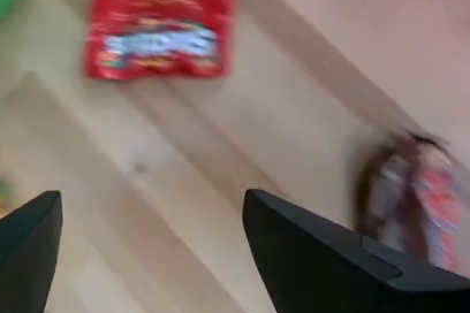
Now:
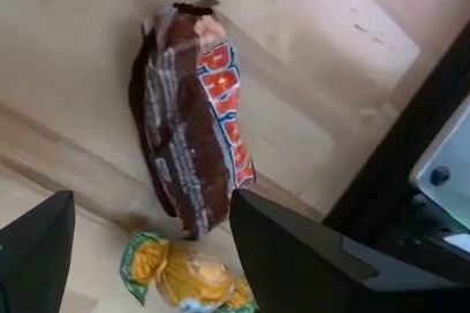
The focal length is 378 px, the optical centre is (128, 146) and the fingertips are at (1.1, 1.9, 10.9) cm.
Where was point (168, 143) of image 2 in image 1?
[378, 228]
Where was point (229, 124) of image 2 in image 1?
[443, 232]
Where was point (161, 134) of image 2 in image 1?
[377, 223]
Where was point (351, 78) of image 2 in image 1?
out of view
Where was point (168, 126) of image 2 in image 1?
[385, 218]
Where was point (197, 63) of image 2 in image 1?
[421, 177]
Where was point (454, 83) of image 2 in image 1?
out of view
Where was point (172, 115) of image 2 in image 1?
[389, 211]
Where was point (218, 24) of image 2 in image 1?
[445, 155]
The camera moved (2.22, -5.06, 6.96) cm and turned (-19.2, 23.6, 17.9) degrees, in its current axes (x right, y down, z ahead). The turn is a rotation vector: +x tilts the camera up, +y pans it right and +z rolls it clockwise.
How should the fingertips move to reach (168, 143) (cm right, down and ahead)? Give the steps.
Match in image 1: (378, 228)
Lens distortion: small
Corrected for the turn = (378, 228) rotated by (19.2, -23.6, -17.9) degrees = (189, 50)
Shift in y = 50 - 143 = -93 px
Pixels from centre = 50 - 146 = -96 px
Depth = (focal length * move down - pixels from centre * move ahead) / shift = (378 * (-5.06) - (-96) * 6.96) / (-93) = (-1912.68 - (-668.16)) / (-93) = -1244.52 / (-93) = 13.4 cm
Right of the camera = (x - centre x) * depth / focal length = (168 - 128) * 13.4 / 378 = 1.4 cm
Down from the camera = (y - centre y) * depth / focal length = (143 - 146) * 13.4 / 378 = -0.1 cm
Offset = (right, down, depth) - fingertips = (1.4, -0.1, 13.4) - (1.1, 1.9, 10.9) = (0.3, -2.0, 2.5) cm
Is that point where the fingertips would close? no
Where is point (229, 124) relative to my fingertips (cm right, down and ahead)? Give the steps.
Match in image 1: (443, 232)
Lens distortion: small
Corrected for the turn = (443, 232) rotated by (19.2, -23.6, -17.9) degrees = (233, 39)
Shift in y = 39 - 124 = -85 px
Pixels from centre = 39 - 146 = -107 px
Depth = (focal length * move down - pixels from centre * move ahead) / shift = (378 * (-5.06) - (-107) * 6.96) / (-85) = (-1912.68 - (-744.72)) / (-85) = -1167.96 / (-85) = 13.7 cm
Right of the camera = (x - centre x) * depth / focal length = (229 - 128) * 13.7 / 378 = 3.7 cm
Down from the camera = (y - centre y) * depth / focal length = (124 - 146) * 13.7 / 378 = -0.8 cm
Offset = (right, down, depth) - fingertips = (3.7, -0.8, 13.7) - (1.1, 1.9, 10.9) = (2.6, -2.7, 2.8) cm
Is that point where the fingertips would close? no
